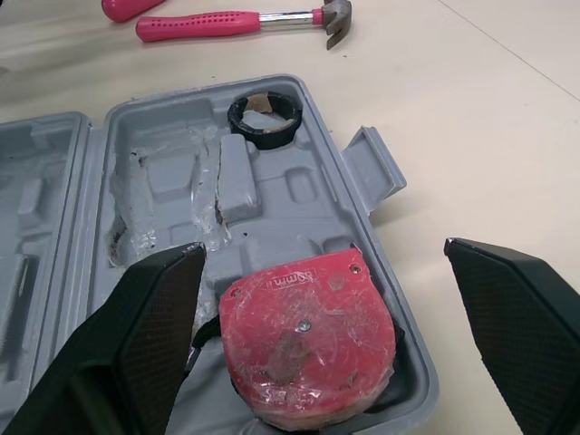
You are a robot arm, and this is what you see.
Between the point at <349, 405> and the point at <322, 30>, the one more in the foreground is the point at <349, 405>.
Between the point at <158, 173> and the point at <238, 90>, the one more in the foreground is the point at <158, 173>.
Between the point at <107, 236> and the point at <276, 156>, the one more in the foreground is the point at <107, 236>.
From where the picture was taken, the point at <485, 45> is about 28.1 cm away.
